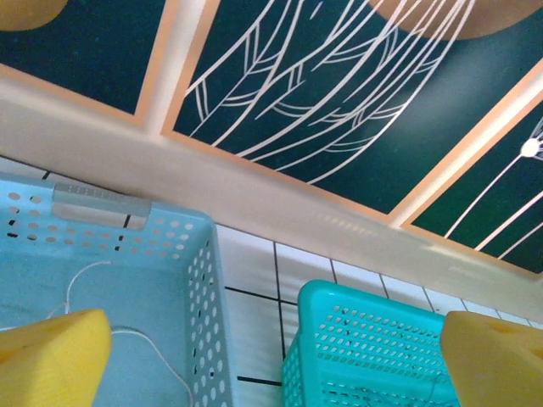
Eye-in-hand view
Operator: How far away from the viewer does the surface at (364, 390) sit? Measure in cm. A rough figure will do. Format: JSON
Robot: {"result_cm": 38}
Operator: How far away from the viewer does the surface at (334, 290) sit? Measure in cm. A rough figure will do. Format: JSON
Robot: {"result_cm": 32}
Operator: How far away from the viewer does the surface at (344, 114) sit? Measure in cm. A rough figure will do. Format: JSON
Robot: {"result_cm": 37}
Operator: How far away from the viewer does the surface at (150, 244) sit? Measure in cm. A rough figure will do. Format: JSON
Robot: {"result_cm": 34}
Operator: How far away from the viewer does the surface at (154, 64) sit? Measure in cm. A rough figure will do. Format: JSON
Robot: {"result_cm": 32}
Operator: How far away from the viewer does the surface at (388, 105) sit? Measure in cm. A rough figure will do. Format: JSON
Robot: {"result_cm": 36}
